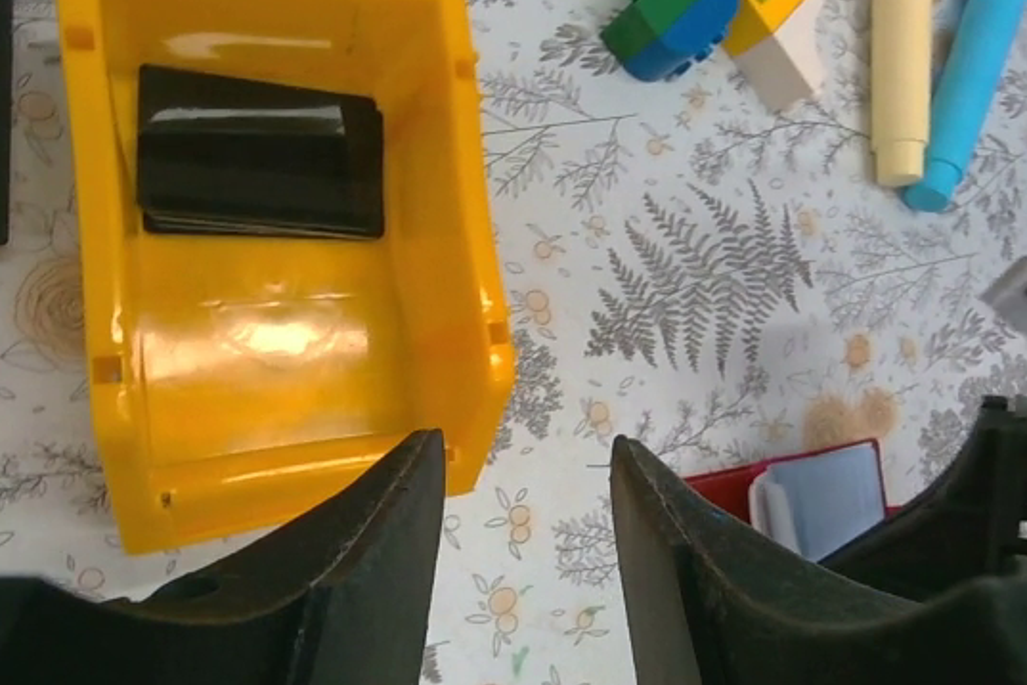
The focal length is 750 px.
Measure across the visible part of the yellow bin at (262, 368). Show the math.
Real span ≈ 11.6 cm
Edges: (80, 234), (484, 200)
Span in pixels = √((484 − 80)² + (234 − 200)²) = 405 px
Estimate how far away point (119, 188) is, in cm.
19.9
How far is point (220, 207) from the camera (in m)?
0.274
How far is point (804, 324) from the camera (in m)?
0.418
